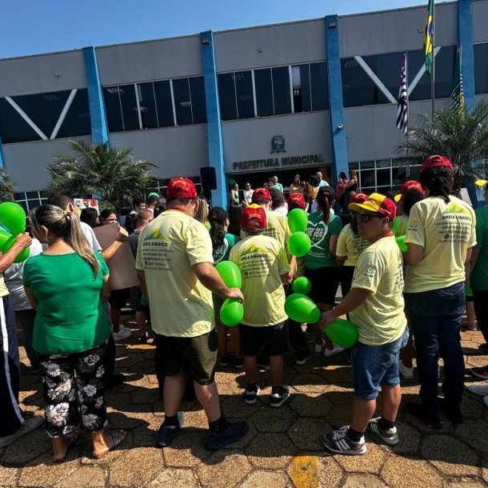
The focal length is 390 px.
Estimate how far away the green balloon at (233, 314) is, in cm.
302.3
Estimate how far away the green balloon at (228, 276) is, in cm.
309.6
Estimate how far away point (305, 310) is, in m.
3.10
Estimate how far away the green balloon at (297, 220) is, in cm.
391.2
